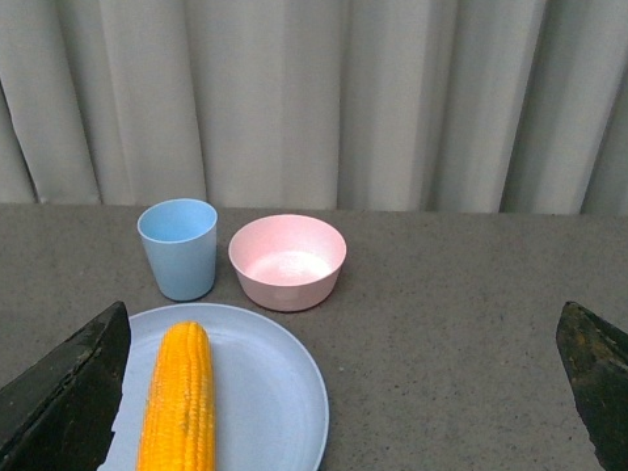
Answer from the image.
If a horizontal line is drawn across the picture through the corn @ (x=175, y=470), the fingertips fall above it.
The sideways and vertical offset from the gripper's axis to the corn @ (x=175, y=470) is 79 millimeters to the left and 234 millimeters down.
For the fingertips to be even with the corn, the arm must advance 116 millimeters.
